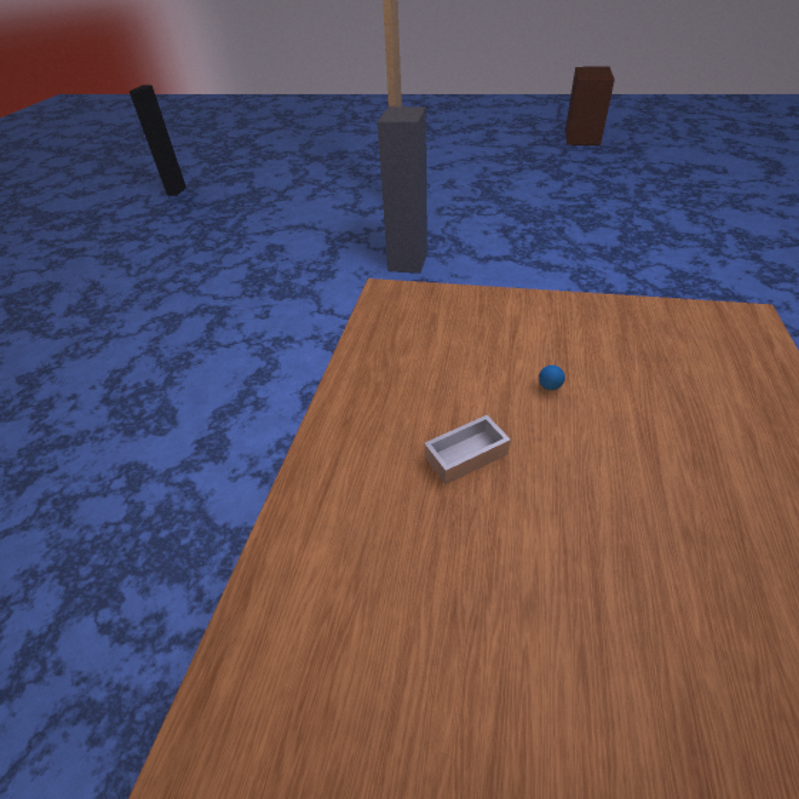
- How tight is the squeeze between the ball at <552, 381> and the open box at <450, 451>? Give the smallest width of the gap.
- approx. 122 mm
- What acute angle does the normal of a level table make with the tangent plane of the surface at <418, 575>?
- approx. 90°
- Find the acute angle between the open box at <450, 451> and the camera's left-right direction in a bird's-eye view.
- approx. 28°
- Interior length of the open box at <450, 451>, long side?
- approx. 92 mm
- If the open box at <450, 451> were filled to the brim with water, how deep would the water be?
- approx. 24 mm
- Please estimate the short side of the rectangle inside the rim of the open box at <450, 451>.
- approx. 42 mm
